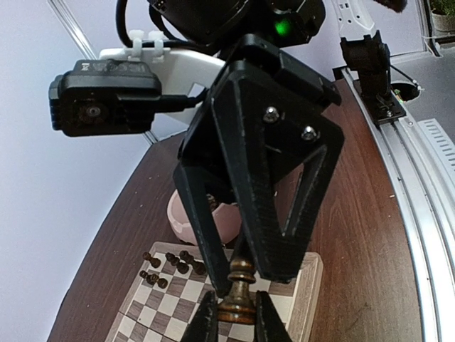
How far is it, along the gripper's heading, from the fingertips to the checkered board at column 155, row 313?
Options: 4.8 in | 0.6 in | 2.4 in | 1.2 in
4.8 in

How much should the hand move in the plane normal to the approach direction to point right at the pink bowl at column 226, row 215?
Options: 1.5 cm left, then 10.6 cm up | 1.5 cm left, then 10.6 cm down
1.5 cm left, then 10.6 cm down

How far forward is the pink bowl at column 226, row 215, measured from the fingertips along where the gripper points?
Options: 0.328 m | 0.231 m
0.231 m

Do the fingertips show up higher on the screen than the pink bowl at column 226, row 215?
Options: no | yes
no

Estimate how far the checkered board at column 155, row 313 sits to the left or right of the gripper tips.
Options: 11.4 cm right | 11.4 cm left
11.4 cm left

